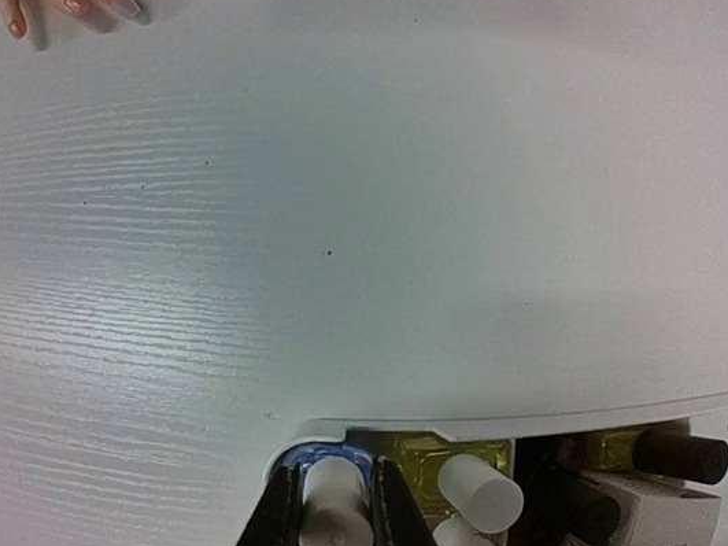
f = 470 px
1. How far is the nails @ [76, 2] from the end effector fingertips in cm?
23.4
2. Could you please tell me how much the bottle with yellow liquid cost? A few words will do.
Can't tell from the photo
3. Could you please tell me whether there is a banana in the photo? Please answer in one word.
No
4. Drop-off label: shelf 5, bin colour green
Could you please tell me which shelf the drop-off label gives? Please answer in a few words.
Shelf 5
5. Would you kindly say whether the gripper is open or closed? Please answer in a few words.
It looks closed on something
